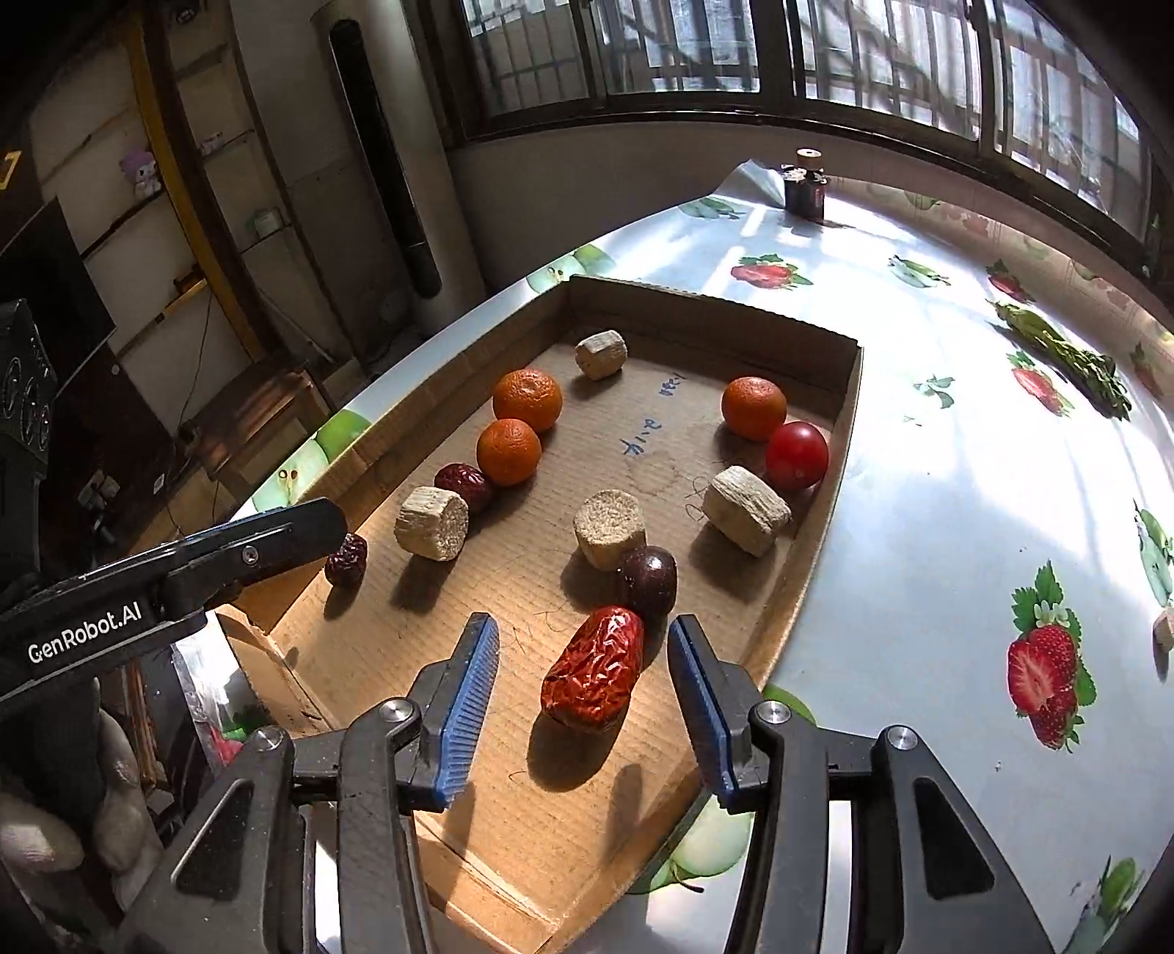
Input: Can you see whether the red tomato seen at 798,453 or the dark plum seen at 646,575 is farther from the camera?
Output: the red tomato
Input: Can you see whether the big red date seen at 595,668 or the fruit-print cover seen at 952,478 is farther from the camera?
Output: the fruit-print cover
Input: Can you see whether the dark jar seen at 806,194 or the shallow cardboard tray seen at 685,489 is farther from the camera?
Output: the dark jar
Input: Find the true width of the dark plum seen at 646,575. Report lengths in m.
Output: 0.020 m
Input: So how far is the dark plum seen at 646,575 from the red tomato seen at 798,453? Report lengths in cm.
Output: 8.9 cm
